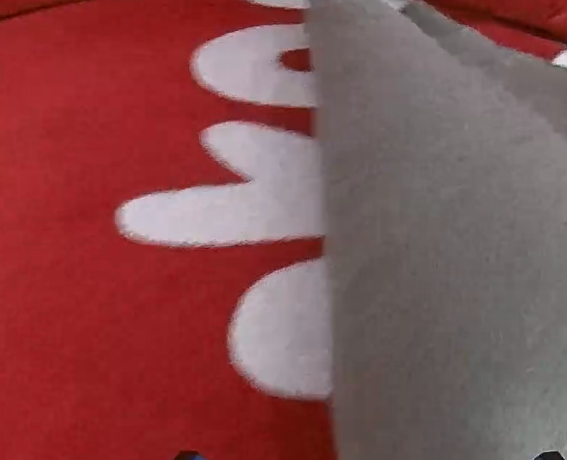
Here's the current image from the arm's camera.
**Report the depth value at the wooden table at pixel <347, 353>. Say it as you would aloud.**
no wooden table in this image

**Where in the image can you see a grey garment?**
<510, 311>

**Relative to the camera, is pixel <214, 86> farther off than pixel <70, 312>?**
yes

**Estimate, in the real 3D scene, the distance from pixel <404, 55> to pixel <262, 381>. Say it as you would aloud.**
fourteen centimetres

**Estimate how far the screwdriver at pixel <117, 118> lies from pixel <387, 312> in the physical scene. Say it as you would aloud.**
no screwdriver in this image

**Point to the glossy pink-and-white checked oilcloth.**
glossy pink-and-white checked oilcloth not visible

